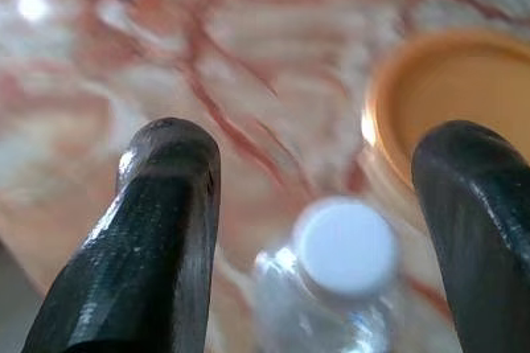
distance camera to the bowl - 0.283 meters.
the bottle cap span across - 0.027 meters.
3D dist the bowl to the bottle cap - 0.177 meters.
